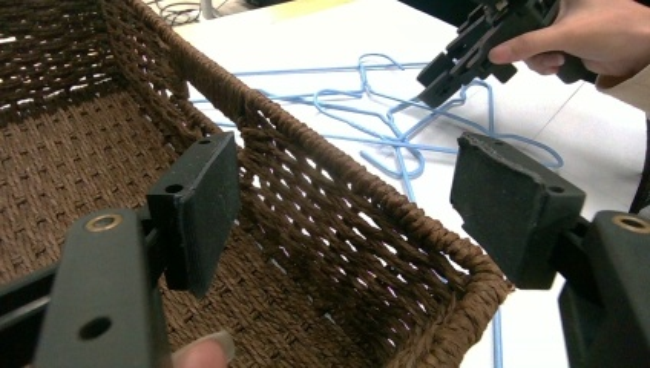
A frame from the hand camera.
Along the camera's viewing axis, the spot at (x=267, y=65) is 421 mm out.
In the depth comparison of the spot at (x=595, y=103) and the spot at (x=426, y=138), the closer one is the spot at (x=426, y=138).
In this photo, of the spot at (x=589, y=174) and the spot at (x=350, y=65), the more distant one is the spot at (x=350, y=65).
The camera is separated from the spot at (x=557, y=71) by 313 mm.
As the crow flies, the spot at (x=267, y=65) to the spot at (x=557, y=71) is 315 mm.
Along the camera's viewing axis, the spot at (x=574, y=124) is 419 mm out.
